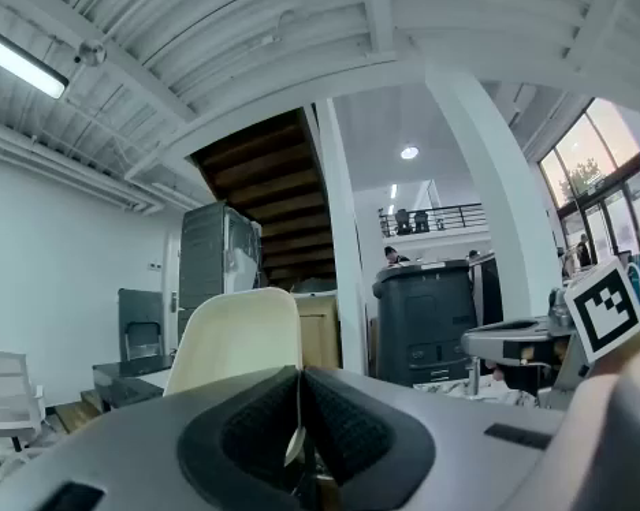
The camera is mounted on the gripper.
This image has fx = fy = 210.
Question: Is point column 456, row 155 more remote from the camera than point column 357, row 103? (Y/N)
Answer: Y

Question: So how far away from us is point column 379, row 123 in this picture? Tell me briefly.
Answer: Close to 12.6ft.

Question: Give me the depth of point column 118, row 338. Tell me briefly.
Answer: It's 5.6ft away.

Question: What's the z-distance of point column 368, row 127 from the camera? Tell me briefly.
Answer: 12.9ft from the camera.

